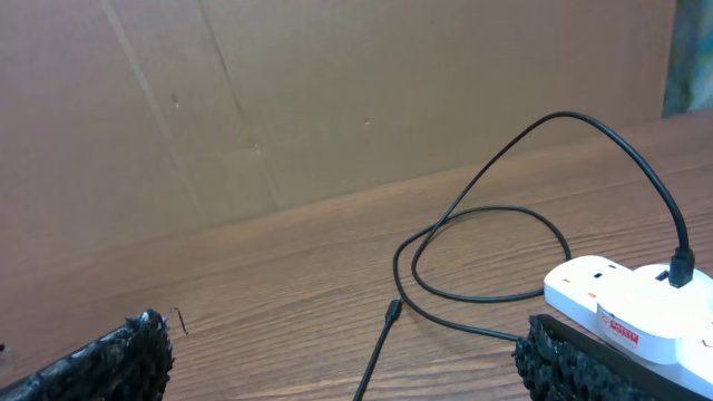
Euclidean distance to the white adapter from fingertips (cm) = 22.7
